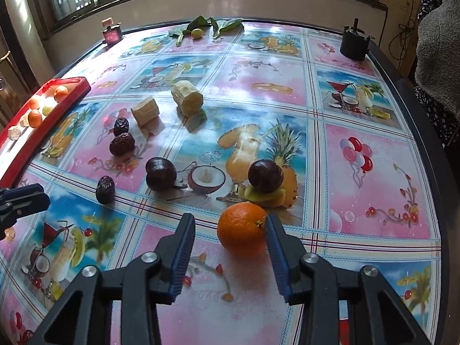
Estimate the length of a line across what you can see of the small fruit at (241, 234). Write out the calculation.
Real size ~ 3.2 cm
Endpoints: (241, 256), (242, 202)
Size in the image = sqrt((242 - 241)**2 + (256 - 202)**2) = 54 px
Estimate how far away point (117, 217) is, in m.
0.16
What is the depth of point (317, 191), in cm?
16.6
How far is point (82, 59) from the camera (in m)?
0.46
